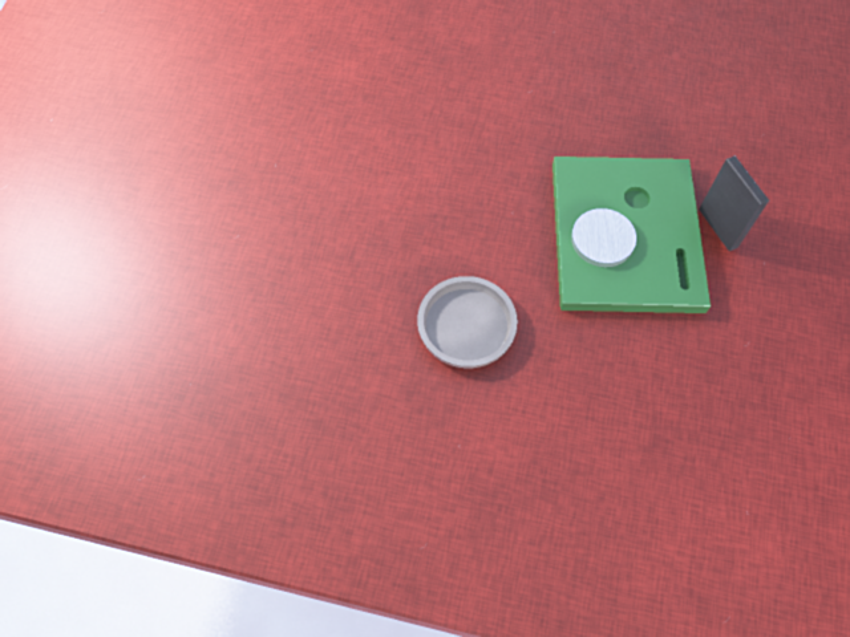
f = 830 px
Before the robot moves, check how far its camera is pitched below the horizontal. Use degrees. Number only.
64
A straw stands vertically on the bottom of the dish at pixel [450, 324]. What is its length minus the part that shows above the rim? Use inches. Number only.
0.3
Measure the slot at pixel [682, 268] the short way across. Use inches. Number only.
0.3
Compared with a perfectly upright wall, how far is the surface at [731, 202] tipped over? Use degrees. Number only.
0
